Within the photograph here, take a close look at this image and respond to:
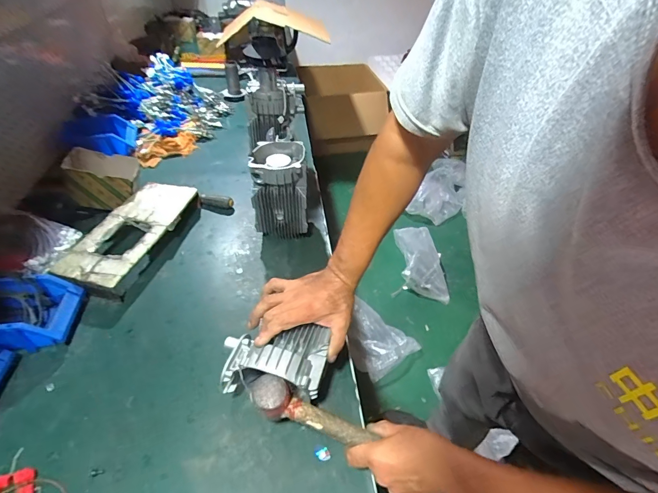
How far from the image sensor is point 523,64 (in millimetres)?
212

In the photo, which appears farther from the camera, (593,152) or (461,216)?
(461,216)

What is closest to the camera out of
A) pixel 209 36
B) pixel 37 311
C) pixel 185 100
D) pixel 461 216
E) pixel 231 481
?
pixel 231 481

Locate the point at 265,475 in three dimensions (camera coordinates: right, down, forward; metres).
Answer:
(-0.091, 0.326, 0.490)

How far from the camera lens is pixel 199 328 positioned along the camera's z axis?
2.130ft

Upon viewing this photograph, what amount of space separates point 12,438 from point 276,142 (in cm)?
68.2

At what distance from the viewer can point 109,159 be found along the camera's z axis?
0.92 meters

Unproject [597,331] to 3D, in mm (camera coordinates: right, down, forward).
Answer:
(159, 50, 204)

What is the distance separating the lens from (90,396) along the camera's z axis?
556 mm

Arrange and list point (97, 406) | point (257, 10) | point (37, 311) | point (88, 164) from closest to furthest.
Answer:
1. point (97, 406)
2. point (37, 311)
3. point (88, 164)
4. point (257, 10)

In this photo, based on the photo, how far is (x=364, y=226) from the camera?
481mm

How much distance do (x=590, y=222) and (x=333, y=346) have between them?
1.309 ft

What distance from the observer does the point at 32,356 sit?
603 mm

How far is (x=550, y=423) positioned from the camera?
41.7 centimetres

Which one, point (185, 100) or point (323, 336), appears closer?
point (323, 336)

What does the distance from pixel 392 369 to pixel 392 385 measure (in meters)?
0.06

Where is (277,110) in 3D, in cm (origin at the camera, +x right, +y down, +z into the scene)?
(-14.6, -38.6, 97.6)

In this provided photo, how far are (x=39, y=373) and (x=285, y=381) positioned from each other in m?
0.45

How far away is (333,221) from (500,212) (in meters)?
1.93

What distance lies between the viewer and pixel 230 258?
797 millimetres

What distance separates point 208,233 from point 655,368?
0.83 metres

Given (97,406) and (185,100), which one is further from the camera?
(185,100)

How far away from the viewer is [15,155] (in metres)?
0.89
